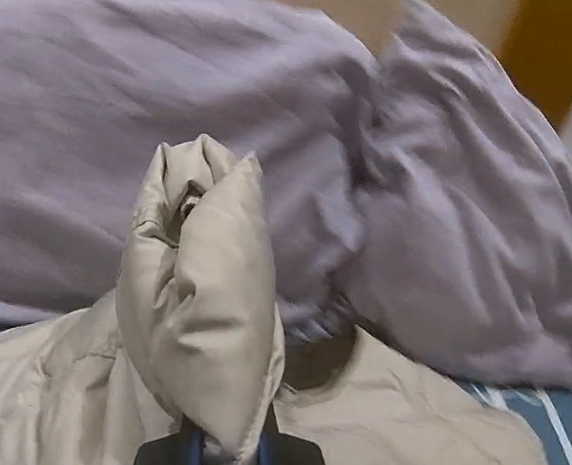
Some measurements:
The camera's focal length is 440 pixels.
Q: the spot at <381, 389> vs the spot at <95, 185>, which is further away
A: the spot at <381, 389>
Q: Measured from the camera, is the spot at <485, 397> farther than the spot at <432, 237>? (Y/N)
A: Y
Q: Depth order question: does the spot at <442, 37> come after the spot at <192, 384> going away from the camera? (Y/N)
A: Y
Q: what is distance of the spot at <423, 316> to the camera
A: approx. 46.0 centimetres
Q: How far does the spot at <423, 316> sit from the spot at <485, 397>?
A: approx. 18.1 centimetres
